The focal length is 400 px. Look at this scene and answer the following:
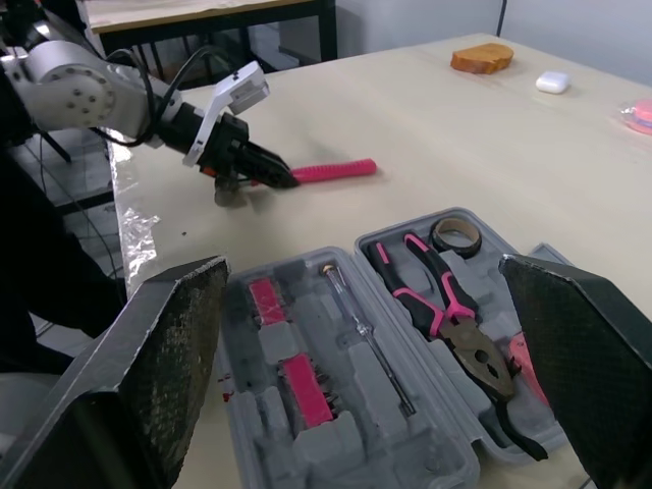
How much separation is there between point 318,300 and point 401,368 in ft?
0.28

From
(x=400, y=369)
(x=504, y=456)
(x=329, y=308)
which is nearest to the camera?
(x=504, y=456)

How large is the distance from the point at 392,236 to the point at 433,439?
6.62 inches

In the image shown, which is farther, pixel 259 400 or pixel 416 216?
pixel 416 216

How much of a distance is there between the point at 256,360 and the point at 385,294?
0.10m

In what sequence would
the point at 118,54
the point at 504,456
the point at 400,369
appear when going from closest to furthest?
1. the point at 504,456
2. the point at 400,369
3. the point at 118,54

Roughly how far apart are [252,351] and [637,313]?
240 mm

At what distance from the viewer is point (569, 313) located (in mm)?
73

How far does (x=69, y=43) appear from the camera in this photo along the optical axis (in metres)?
0.31

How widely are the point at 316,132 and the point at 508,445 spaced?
1.387 ft

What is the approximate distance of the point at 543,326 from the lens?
83mm

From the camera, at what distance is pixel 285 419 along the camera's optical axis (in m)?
0.23

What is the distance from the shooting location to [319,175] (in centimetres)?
43.6

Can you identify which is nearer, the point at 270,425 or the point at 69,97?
the point at 270,425

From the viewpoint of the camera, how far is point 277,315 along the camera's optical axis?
0.947 ft

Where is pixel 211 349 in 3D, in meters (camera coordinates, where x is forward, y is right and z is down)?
(0.087, -0.025, 0.023)

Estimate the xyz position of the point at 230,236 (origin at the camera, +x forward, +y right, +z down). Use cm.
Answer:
(38.2, -9.1, -0.8)

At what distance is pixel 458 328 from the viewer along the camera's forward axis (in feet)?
0.88

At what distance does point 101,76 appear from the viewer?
31.2 centimetres

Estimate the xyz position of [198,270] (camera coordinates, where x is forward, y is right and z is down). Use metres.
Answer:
(0.084, -0.027, 0.005)

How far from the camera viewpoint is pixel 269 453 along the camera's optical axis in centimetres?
22.1

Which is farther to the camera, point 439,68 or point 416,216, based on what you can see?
point 439,68

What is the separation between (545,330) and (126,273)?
13.93 inches
